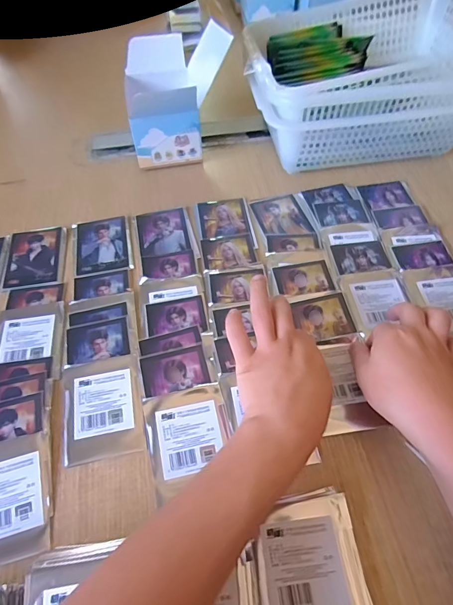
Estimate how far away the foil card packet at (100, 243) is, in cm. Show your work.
Edge pixels: (103, 219), (103, 272)
Real size ~ 7.2 cm
Apparent size = 272 - 219 = 53 px
Focal length ~ 380 px
Distance = focal length * real size / apparent size = 380 * 7.2 / 53 = 51.6 cm
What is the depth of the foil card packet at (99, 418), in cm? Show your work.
Edge pixels: (104, 360), (104, 458)
Real size ~ 10.2 cm
Apparent size = 458 - 360 = 98 px
Distance = focal length * real size / apparent size = 380 * 10.2 / 98 = 39.6 cm
